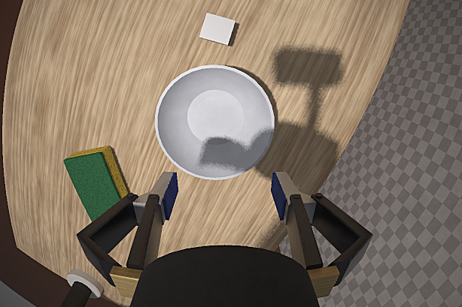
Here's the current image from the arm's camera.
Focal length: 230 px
lateral/vertical alignment correction for the block at (217, 29)
(in m) Round it.
Answer: Slide 0.01 m to the left and 0.12 m up.
How much should the hand move in the plane at right angles to the fingers to point right at the sponge at (95, 179) in m? Round it.
Answer: Shift 0.17 m to the left and 0.06 m down.
distance from fingertips to the bowl at (214, 122) in m? Round it.
Answer: The bowl at (214, 122) is 0.11 m away.
State whether the point at (67, 251) appears left or right of the gripper.
Answer: Should be left.
Straight-line distance, gripper fingertips to the point at (265, 104) in m? Round it.
Answer: Roughly 0.10 m.
Along the approach direction, how far is the sponge at (95, 179) past the fingertips in m? Round it.
Answer: 0.09 m in the pointing direction.
Tell me the distance from the camera to the block at (217, 29). (in m) Round it.
Answer: Its depth is about 0.23 m.
What depth would a depth sensor at the camera report for the point at (67, 251) in m? Round it.
Answer: Roughly 0.37 m.
